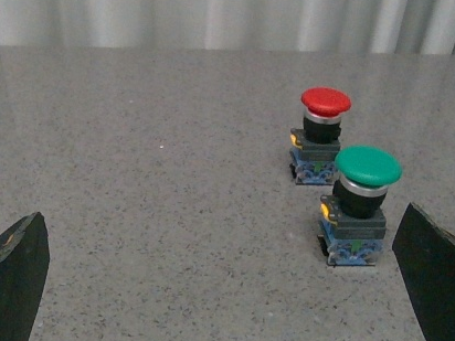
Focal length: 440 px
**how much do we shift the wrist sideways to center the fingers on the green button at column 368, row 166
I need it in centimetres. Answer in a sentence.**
With respect to the gripper tips, the lateral displacement of the green button at column 368, row 166 is 10.5 cm to the right.

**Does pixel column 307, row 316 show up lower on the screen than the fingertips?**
Yes.

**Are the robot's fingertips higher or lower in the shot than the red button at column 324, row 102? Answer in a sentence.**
In the shot, the robot's fingertips appear lower than the red button at column 324, row 102.

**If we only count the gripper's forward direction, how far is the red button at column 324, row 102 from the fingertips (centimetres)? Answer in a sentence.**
The axial distance from the jaws to the red button at column 324, row 102 is 22.4 cm.

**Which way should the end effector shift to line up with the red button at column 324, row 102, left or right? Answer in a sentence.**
For alignment with the red button at column 324, row 102, the direction of travel is right.

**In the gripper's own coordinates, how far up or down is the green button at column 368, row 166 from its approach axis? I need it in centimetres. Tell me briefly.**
Shift 8.2 cm down.

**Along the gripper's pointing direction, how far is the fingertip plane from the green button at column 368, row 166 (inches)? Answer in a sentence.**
Only counting the approach direction, the green button at column 368, row 166 is forward of the fingertip plane by 5.4 in.

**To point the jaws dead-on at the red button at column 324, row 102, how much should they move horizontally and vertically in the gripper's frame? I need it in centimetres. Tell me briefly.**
Move 10.4 cm to the right and 8.3 cm down.

